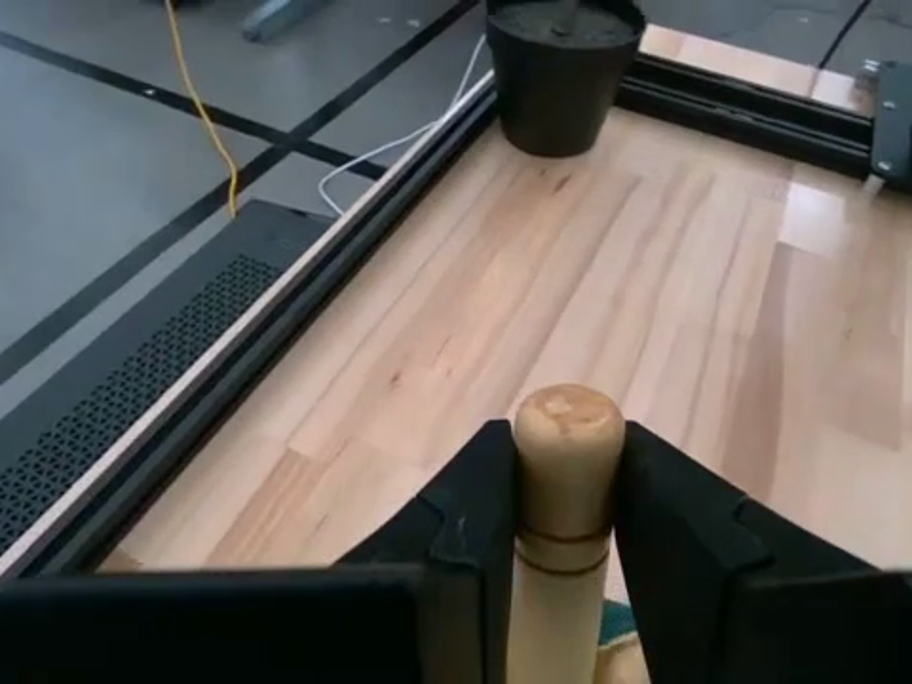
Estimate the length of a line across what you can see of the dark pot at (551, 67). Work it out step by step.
True span ≈ 9.3 cm
Edge pixels: (496, 78), (622, 78)
Apparent span = 622 - 496 = 126 px
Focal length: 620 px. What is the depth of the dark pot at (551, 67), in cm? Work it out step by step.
Distance = focal length × true span / apparent span = 620 × 9.3 / 126 = 45.8 cm
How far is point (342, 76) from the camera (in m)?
2.161
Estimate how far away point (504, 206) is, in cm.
45.4
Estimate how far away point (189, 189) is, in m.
1.718
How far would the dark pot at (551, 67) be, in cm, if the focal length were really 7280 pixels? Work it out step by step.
Distance = focal length × true span / apparent span = 7280 × 9.3 / 126 = 537.3 cm
